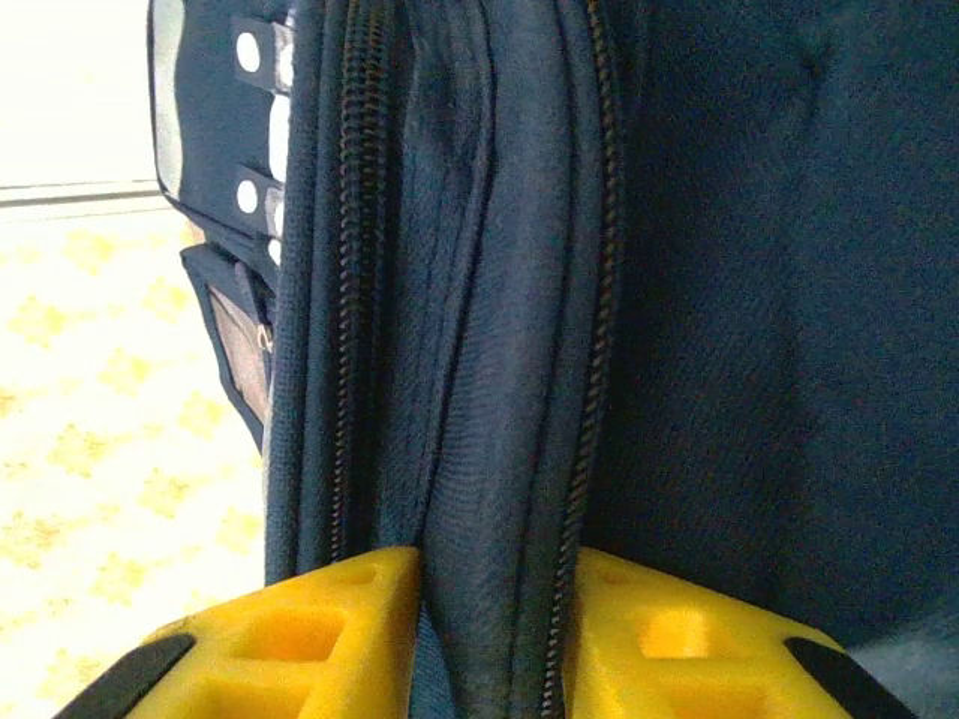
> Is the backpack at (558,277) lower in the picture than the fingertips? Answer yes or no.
no
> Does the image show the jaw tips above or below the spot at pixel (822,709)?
above
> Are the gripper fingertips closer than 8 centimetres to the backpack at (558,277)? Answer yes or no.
yes
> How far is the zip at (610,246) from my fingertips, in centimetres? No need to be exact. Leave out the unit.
6
